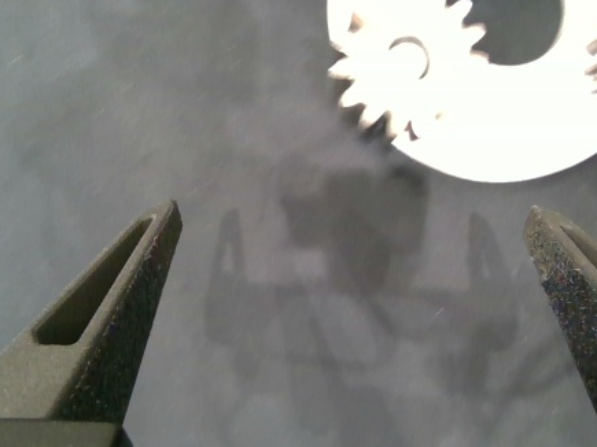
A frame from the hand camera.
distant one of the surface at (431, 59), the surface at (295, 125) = The surface at (295, 125).
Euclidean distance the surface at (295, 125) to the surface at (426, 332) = 0.108 meters.
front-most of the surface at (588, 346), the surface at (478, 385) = The surface at (588, 346).
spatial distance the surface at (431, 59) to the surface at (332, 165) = 0.058 meters.
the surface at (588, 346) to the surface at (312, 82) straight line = 0.144 meters.
